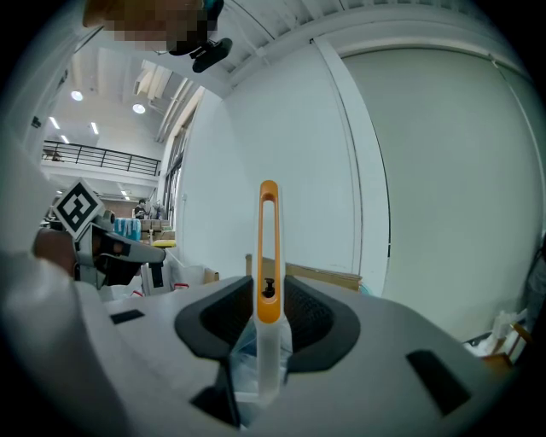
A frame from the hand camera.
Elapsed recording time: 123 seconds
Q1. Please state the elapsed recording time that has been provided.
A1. The elapsed recording time is 123 seconds.

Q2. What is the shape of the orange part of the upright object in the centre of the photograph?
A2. It is long and narrow, with a rounded top and an elongated slot through it.

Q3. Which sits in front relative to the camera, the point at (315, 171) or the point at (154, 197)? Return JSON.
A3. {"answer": "point at (315, 171)"}

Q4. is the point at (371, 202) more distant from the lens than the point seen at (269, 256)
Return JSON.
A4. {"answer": false}

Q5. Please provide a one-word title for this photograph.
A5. Workshop

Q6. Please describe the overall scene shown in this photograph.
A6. The photograph is a wide-angle view from a gripper in a bright indoor space with pale walls and a white ceiling. An upright orange and white object stands in the centre, in front of the dark gripper fingers. On the left, another device bearing a black and white square marker is visible, with a railing on an upper level behind it.

